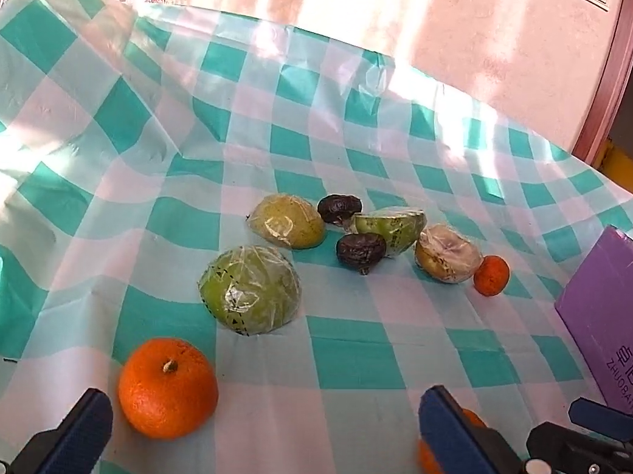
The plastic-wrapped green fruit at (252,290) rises 33 millimetres from the work surface.
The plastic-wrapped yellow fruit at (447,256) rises 34 millimetres from the work surface.
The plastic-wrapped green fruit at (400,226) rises 46 millimetres from the work surface.
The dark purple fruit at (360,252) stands 27 millimetres high.
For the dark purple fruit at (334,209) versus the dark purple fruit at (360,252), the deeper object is the dark purple fruit at (334,209).
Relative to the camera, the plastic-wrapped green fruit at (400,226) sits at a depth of 281 millimetres.
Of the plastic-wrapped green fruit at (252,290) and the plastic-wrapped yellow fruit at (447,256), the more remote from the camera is the plastic-wrapped yellow fruit.
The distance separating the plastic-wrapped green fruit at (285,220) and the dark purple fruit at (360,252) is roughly 63 millimetres.
